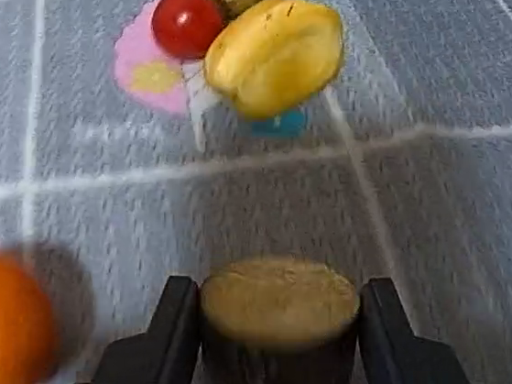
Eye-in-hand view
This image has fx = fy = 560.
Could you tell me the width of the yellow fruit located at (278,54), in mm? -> 48 millimetres.
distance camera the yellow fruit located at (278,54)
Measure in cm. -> 18.4 centimetres.
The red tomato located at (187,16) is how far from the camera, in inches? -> 7.5 inches.
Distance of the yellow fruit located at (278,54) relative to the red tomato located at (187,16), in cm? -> 3.6 centimetres.
